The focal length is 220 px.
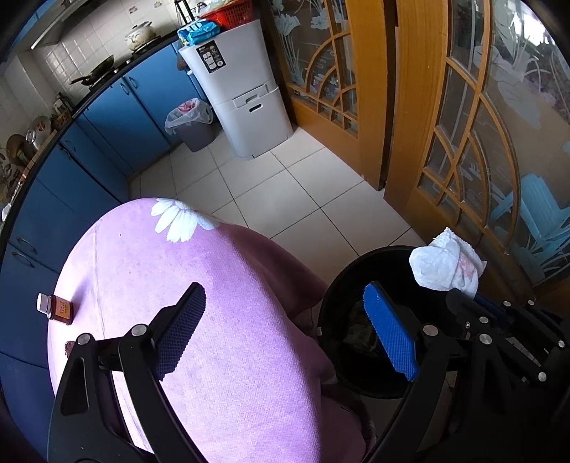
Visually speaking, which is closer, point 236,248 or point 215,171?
point 236,248

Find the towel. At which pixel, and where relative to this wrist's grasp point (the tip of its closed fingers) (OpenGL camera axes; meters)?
(445, 267), offset (0.112, 0.008, 0.010)

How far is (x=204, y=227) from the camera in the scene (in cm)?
20.8

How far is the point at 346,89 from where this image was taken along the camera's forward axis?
0.617 meters

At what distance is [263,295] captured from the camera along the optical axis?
6.39 inches

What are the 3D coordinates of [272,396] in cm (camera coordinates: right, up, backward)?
(-0.8, -11.8, -12.1)

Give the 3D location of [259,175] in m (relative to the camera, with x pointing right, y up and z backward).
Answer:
(-0.121, 0.264, -1.064)

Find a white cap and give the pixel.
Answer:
(42,302)

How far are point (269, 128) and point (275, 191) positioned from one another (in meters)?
0.355

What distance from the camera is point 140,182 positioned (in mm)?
1381

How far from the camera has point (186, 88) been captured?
114.4cm

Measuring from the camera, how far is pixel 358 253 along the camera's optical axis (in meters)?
0.759

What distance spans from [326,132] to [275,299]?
0.943m

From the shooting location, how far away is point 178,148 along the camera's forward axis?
1.437 m

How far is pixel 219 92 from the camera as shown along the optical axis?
0.791 meters

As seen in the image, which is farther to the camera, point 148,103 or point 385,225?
point 148,103

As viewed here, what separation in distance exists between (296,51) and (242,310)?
96.9 cm

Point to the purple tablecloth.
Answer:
(213,285)

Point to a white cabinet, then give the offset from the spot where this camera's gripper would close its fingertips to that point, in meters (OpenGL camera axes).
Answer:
[242, 93], offset (-0.188, 0.645, -0.709)

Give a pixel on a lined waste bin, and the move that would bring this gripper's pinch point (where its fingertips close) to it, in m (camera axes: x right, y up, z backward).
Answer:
(190,124), offset (-0.577, 0.675, -1.024)

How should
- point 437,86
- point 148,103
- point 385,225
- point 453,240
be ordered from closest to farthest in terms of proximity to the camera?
point 453,240, point 437,86, point 385,225, point 148,103

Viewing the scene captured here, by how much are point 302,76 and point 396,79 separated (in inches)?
20.43
